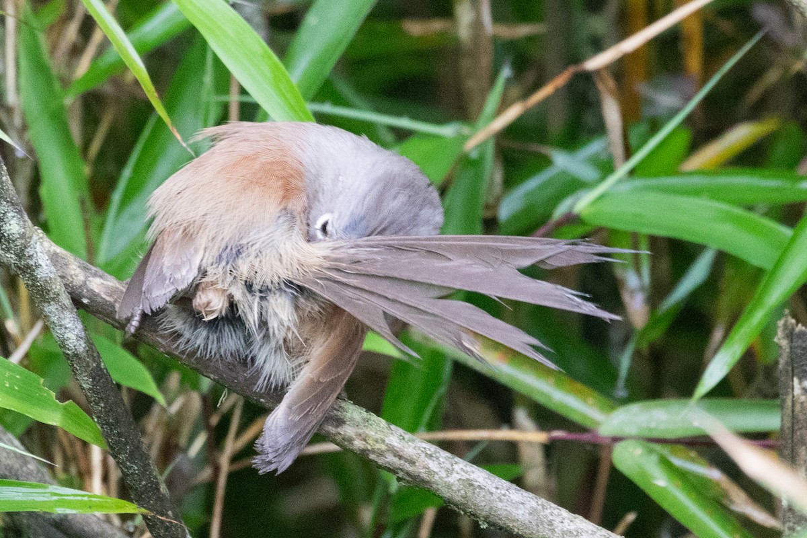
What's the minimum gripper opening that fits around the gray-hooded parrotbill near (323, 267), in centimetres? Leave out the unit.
6.2
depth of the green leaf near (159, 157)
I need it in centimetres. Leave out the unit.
28.8
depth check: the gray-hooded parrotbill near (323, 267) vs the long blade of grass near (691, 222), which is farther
long blade of grass
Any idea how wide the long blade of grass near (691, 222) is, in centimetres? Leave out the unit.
1.0
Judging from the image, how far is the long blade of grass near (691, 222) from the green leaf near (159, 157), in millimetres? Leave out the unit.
129
